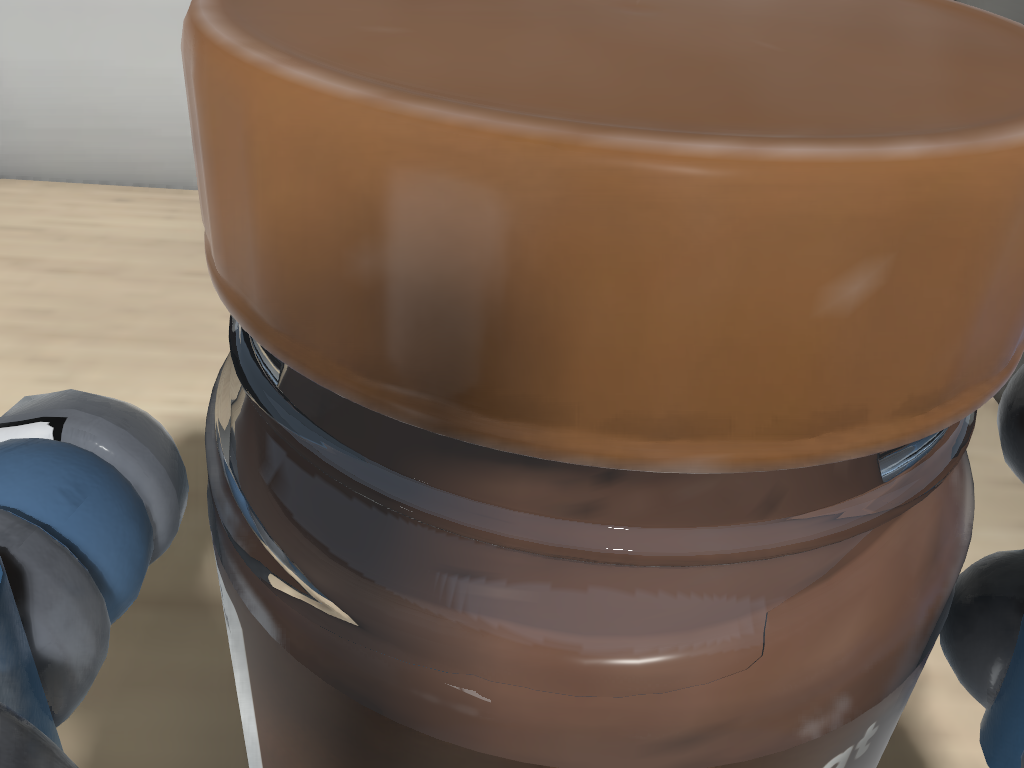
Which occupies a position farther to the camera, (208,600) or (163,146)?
(163,146)

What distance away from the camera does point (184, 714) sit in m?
0.150

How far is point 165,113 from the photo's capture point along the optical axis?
0.316 metres

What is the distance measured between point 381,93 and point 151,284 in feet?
0.792

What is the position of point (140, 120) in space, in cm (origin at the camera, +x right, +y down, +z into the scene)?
(-13.0, -9.2, 31.8)

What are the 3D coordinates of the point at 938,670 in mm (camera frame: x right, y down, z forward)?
(78, 53, 167)

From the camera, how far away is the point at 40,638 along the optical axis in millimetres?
83

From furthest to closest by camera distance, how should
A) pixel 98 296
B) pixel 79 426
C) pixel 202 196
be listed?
pixel 98 296 > pixel 79 426 > pixel 202 196

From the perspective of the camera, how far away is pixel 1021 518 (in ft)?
0.673

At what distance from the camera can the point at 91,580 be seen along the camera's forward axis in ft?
0.295

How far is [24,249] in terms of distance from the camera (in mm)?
284

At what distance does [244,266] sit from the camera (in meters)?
0.064

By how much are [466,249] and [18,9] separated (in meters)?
0.315

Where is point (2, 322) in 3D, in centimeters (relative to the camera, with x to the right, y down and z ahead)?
(-13.8, -1.7, 24.7)

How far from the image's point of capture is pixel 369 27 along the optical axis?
6.4 cm

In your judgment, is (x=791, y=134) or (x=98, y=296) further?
(x=98, y=296)

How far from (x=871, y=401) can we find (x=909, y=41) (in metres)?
0.033

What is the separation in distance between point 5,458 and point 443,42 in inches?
2.58

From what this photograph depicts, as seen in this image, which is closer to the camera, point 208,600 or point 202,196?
point 202,196

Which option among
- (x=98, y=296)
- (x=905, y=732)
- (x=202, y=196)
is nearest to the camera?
(x=202, y=196)

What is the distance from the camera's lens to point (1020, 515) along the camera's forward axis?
0.676ft

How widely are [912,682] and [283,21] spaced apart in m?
0.075
